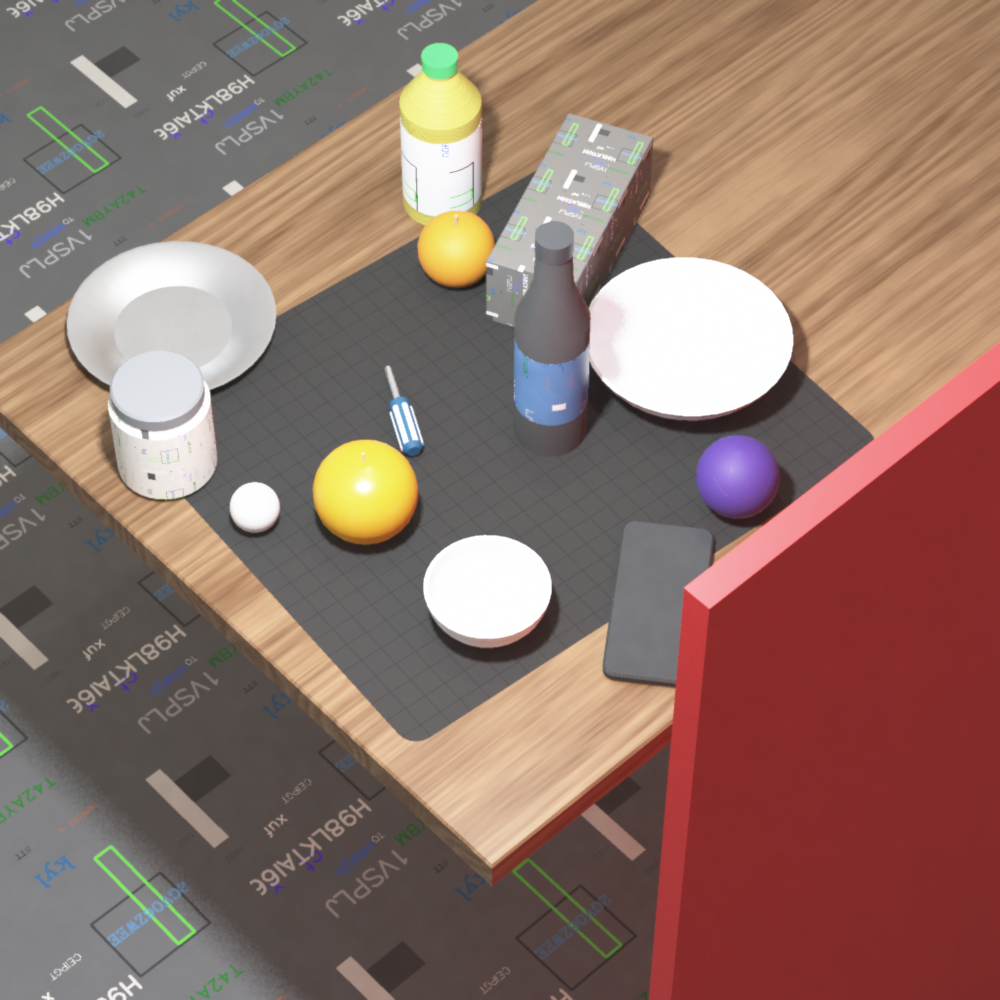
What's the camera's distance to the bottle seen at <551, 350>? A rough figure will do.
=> 7 feet
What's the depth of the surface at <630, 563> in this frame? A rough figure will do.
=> 8 feet
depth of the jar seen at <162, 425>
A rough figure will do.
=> 7 feet
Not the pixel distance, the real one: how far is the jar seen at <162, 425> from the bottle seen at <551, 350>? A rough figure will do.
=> 1 foot
